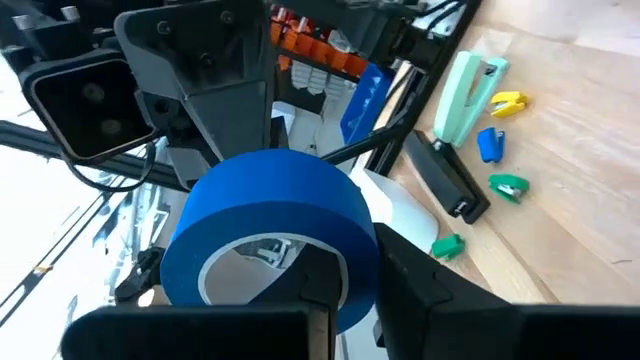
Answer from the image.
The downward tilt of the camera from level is 15 degrees.
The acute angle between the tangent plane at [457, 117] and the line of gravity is 6 degrees.
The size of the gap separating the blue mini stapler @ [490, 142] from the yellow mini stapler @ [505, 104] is 1.6 centimetres.
